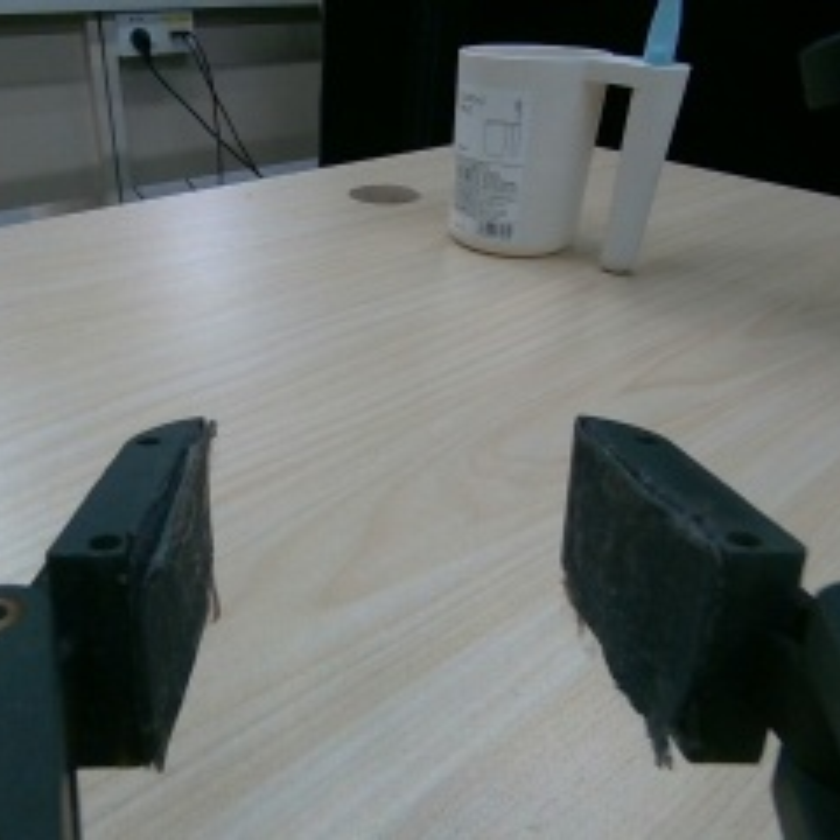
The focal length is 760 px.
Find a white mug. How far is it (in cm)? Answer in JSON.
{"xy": [530, 85], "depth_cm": 35.5}
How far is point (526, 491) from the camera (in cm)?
23.1
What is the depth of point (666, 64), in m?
0.338
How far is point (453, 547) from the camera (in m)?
0.209
